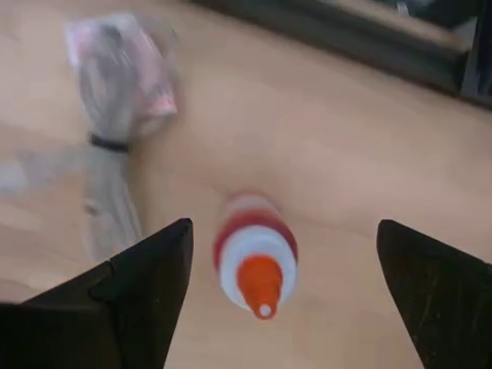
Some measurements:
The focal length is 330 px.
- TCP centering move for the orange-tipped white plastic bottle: 1.2 cm to the left, 0.5 cm down
